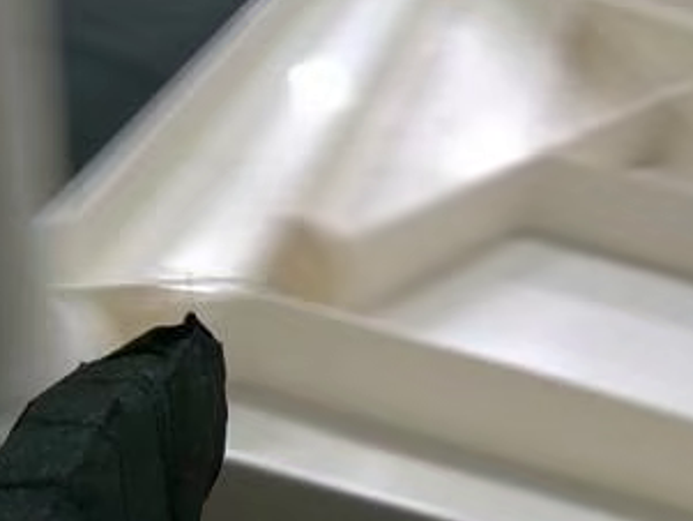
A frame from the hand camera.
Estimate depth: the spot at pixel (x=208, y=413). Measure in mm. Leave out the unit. 102
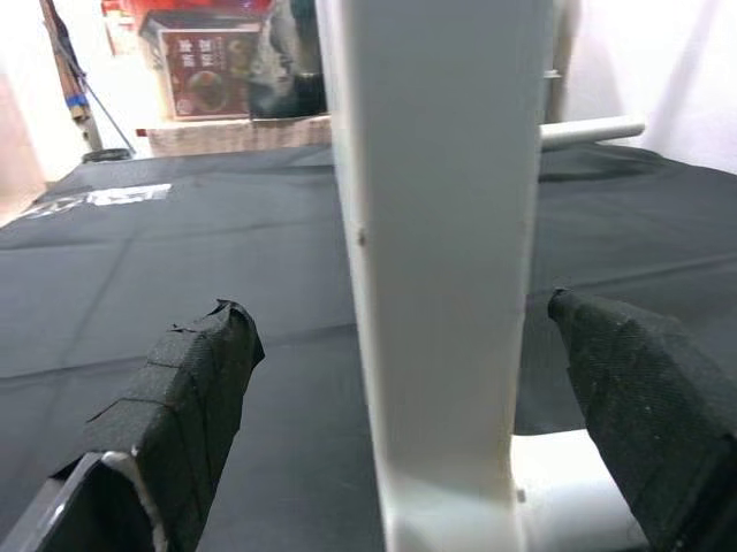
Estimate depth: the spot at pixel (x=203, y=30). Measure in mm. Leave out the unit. 1001
